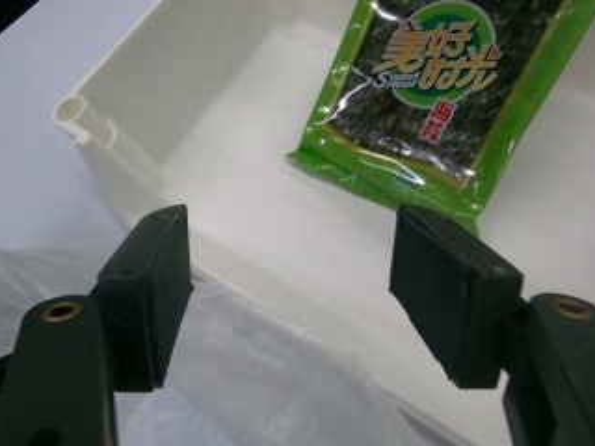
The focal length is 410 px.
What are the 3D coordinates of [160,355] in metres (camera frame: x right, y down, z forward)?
(-0.025, 0.024, 0.072)

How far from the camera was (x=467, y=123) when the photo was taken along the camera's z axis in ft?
0.640

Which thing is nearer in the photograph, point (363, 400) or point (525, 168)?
point (363, 400)

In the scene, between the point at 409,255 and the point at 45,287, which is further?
the point at 45,287

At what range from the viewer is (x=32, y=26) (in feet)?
1.262

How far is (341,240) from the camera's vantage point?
0.224 meters

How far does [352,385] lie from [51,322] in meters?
0.156

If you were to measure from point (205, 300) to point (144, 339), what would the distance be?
0.156m

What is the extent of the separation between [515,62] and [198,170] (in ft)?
0.603

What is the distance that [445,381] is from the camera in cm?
18.5

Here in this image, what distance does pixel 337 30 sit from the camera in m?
0.289

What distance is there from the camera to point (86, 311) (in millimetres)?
65

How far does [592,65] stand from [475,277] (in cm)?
21.3

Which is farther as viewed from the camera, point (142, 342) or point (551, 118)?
point (551, 118)

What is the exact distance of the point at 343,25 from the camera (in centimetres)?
28.4

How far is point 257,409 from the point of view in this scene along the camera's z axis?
0.628 ft

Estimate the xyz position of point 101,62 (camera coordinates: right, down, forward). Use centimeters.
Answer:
(-10.2, -8.4, 20.2)

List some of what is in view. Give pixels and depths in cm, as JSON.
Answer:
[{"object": "packet", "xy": [432, 91], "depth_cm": 20.4}]
